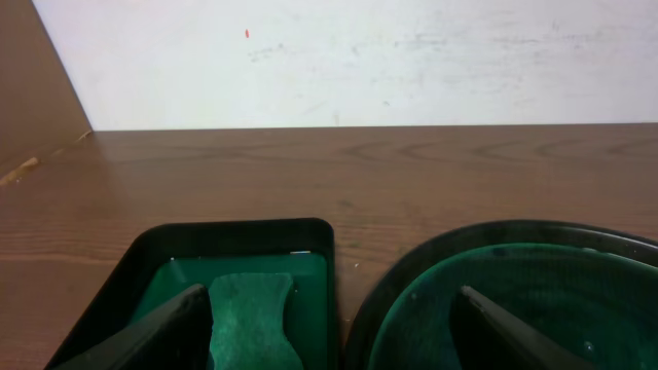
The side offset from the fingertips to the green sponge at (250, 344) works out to 6 centimetres left.
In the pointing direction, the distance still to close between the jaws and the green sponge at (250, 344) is 9 centimetres.
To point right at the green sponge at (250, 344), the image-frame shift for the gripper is down.
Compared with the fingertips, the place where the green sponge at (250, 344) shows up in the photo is lower.
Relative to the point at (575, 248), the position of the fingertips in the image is lower.
